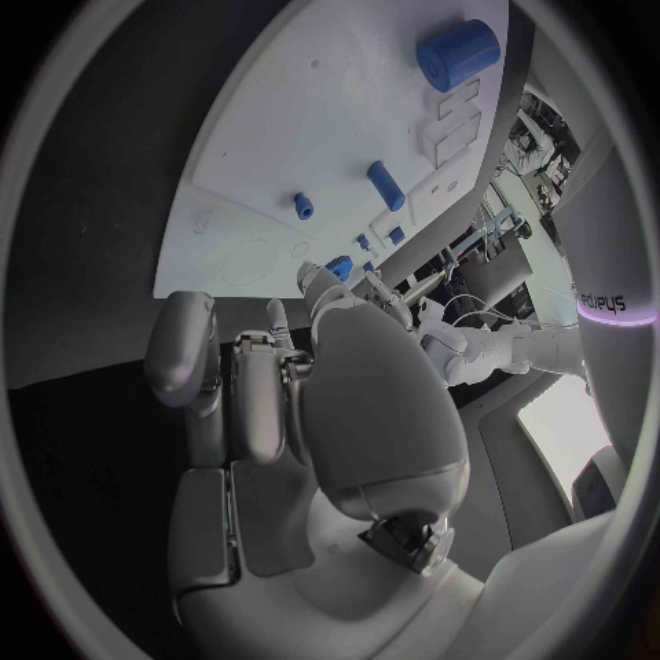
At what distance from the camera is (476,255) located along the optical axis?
121.6 centimetres

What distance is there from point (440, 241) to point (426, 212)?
1.013 ft

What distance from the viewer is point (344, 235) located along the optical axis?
0.23 metres

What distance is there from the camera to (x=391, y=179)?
128 millimetres

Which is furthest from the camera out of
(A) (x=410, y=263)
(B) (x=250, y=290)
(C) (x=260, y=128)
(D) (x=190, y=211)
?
(A) (x=410, y=263)

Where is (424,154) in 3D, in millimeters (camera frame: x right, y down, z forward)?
(110, -155, 153)

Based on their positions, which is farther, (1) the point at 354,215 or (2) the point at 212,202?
(1) the point at 354,215

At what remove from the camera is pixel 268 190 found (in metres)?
0.11

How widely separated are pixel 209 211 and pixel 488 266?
1.76 m

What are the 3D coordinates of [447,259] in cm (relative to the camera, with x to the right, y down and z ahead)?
(96.8, -44.1, 123.6)

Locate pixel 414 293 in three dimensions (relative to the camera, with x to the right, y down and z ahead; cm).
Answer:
(82.9, -26.1, 158.6)

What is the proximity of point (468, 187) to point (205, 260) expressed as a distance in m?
0.44

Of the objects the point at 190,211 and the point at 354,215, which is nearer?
the point at 190,211

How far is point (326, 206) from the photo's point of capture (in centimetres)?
15.3

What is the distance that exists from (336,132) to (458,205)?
1.348ft

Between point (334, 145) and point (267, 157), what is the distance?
0.155ft

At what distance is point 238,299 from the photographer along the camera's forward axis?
23.3cm

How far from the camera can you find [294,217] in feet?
0.48

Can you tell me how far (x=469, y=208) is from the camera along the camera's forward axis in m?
0.38

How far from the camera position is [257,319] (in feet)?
1.02

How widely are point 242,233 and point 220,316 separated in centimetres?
13.6

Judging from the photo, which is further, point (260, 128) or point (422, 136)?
point (422, 136)

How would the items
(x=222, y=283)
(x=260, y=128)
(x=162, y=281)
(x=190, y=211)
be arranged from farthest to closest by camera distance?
(x=222, y=283), (x=162, y=281), (x=190, y=211), (x=260, y=128)
